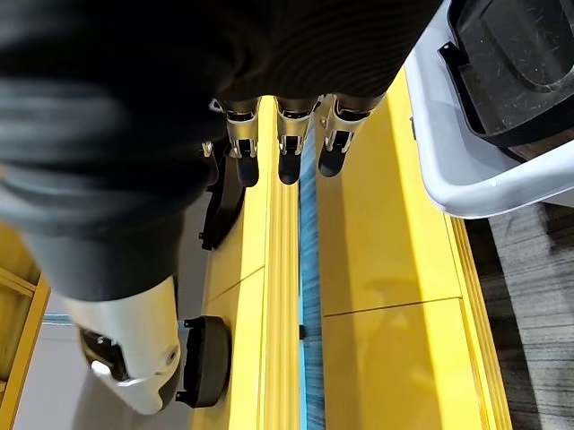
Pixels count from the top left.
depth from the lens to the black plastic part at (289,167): 0.166 meters
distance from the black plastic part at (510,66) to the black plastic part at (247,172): 0.273 meters
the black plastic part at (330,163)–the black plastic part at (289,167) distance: 0.025 meters
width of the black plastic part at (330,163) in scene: 0.013 meters
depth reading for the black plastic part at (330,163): 0.154 meters
